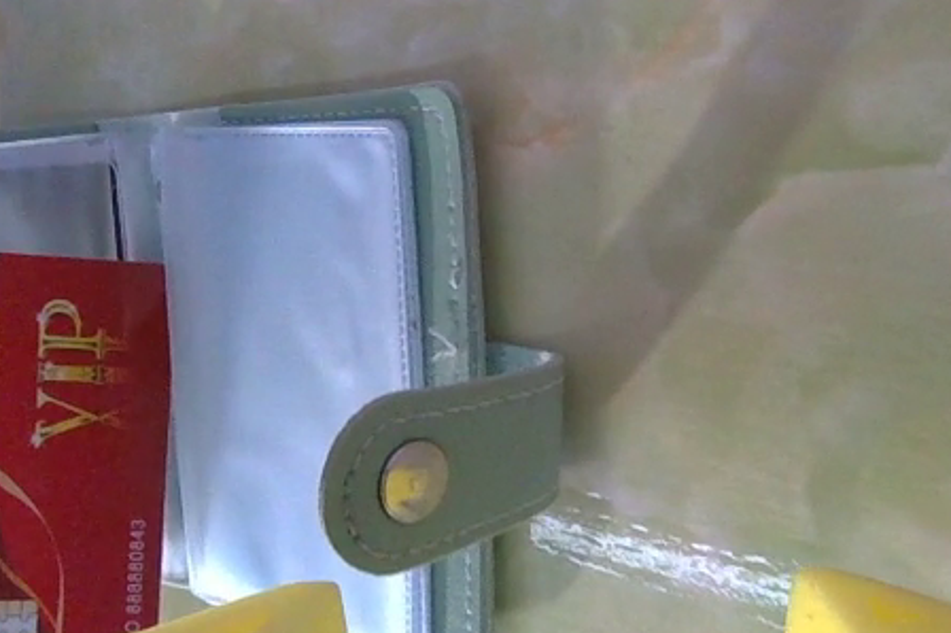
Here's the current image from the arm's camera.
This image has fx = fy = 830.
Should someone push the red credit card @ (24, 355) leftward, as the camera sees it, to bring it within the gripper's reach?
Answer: No
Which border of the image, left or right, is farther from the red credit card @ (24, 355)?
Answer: Right
